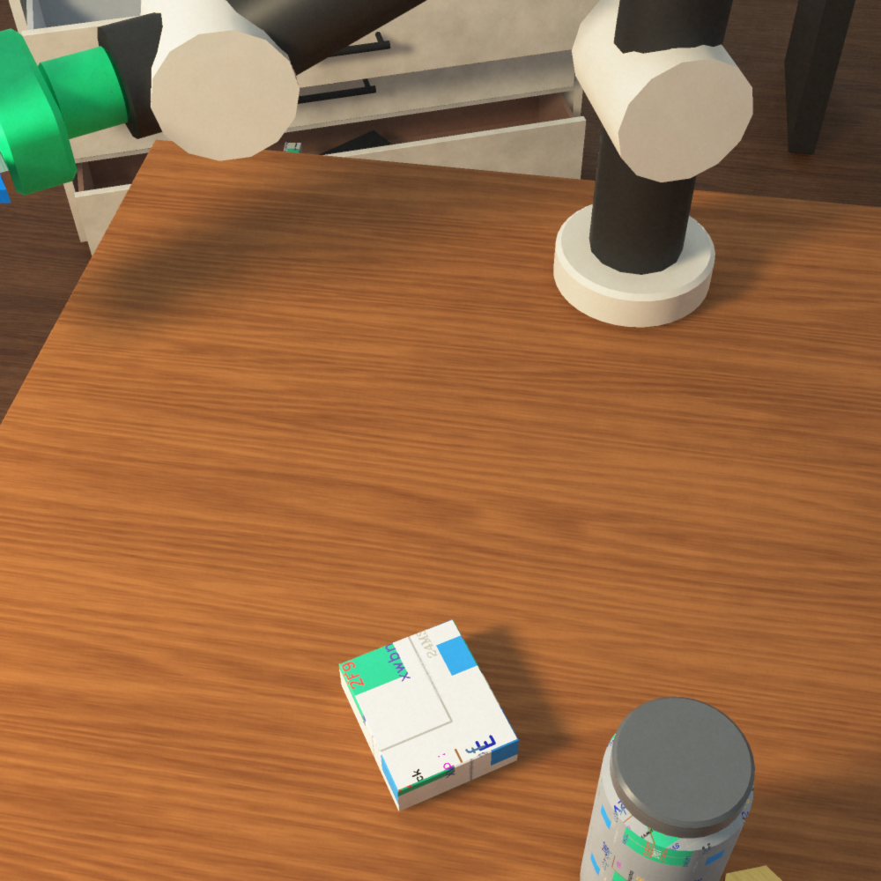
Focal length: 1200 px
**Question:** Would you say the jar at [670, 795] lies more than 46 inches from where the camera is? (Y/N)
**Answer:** N

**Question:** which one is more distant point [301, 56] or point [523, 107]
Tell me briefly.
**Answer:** Point [523, 107] sits farther back.

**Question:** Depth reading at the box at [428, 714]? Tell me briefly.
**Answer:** Roughly 27.3 inches.

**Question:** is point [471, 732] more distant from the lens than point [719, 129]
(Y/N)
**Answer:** N

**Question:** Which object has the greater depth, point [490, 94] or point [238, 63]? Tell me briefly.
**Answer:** Point [490, 94] is further away.

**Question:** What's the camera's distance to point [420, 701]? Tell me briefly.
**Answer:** 27.5 inches or so.

